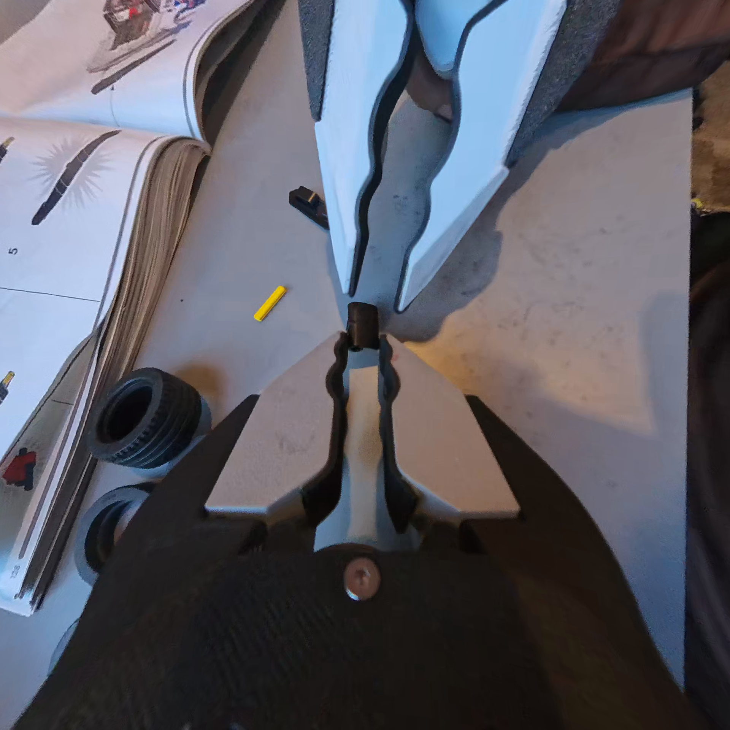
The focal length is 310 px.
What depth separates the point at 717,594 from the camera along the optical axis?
0.472 ft

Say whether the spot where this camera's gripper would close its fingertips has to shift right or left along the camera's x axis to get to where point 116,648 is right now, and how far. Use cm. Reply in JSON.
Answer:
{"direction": "left", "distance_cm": 3.4}

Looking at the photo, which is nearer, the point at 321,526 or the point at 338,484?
the point at 338,484

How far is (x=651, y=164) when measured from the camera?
0.18 meters

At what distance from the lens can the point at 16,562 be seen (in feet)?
0.44

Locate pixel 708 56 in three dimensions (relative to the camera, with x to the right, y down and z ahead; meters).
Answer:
(0.188, -0.169, 0.168)

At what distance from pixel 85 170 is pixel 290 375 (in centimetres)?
17.8

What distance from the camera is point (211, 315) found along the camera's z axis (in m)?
0.17

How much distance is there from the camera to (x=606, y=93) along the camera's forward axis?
178 mm

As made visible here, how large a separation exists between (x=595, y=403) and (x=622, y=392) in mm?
14

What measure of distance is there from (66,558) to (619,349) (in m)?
0.29

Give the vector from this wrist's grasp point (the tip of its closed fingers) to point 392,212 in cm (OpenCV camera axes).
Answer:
(1.7, -7.7, 3.1)

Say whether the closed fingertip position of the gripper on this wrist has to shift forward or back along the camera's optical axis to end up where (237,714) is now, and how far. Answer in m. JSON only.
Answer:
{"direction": "back", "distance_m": 0.115}

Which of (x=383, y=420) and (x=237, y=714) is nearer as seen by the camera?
(x=237, y=714)

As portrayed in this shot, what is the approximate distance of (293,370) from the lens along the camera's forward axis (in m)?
0.11

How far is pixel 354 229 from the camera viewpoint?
0.12m

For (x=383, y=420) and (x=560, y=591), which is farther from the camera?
(x=383, y=420)

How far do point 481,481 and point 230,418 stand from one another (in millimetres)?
67

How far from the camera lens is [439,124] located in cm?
19.7

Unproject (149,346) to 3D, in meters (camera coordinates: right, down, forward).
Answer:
(-0.121, -0.010, 0.172)

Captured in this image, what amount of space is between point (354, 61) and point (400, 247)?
0.283 feet

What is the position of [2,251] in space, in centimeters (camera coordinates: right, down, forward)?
(-19.6, -6.1, 16.6)

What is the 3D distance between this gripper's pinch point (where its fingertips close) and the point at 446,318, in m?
0.05

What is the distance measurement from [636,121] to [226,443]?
0.28 metres

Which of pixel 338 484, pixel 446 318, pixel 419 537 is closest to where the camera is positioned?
pixel 338 484

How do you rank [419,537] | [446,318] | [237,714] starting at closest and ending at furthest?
[237,714] < [419,537] < [446,318]

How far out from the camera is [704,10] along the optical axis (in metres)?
0.15
